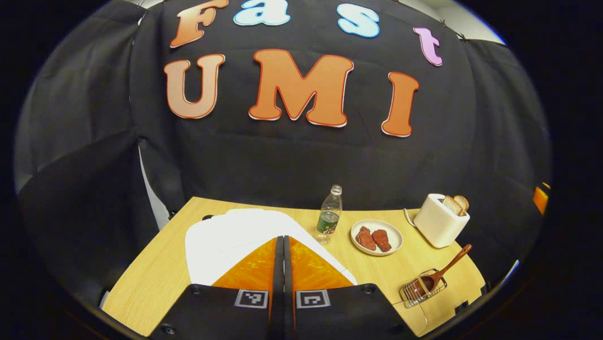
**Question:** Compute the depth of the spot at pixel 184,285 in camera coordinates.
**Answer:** ~289 millimeters

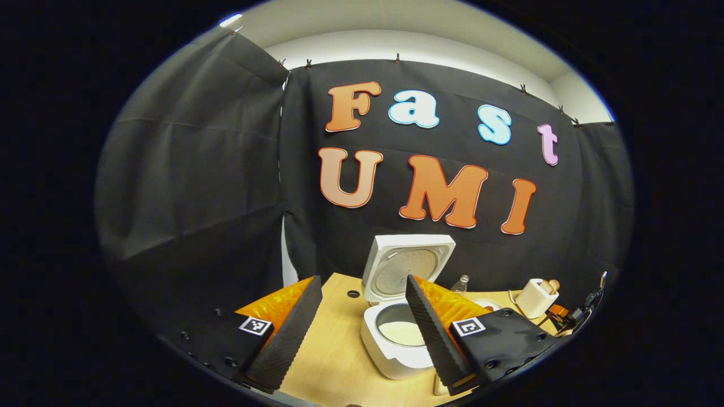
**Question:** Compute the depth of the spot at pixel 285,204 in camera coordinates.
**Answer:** ~956 millimeters

